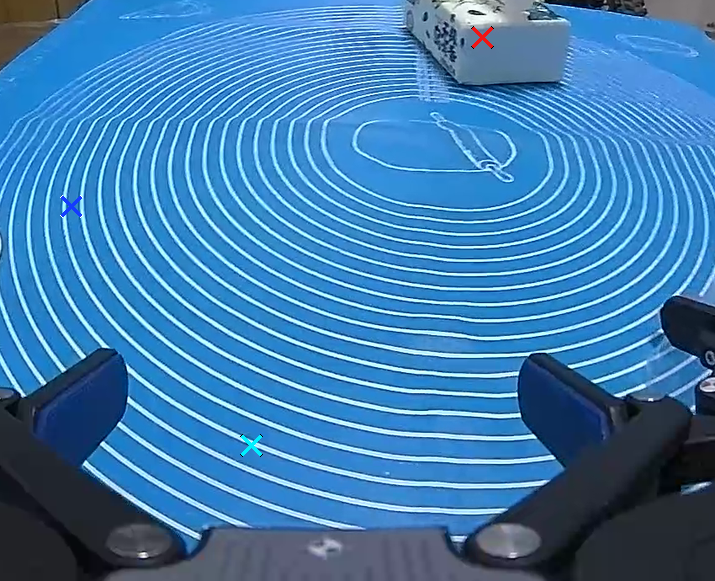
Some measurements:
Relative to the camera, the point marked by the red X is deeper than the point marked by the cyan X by 194 millimeters.
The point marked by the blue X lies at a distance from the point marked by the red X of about 287 millimeters.
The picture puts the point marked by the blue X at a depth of 297 millimeters.
